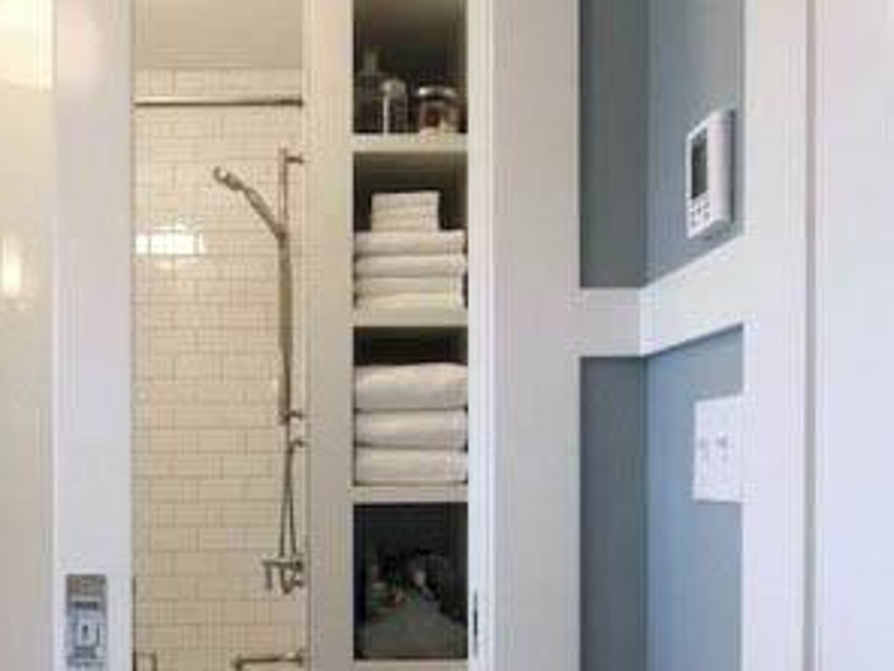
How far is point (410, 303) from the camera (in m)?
2.100
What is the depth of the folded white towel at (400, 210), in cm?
212.9
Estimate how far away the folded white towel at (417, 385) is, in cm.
209.8
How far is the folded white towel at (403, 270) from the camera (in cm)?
210.9
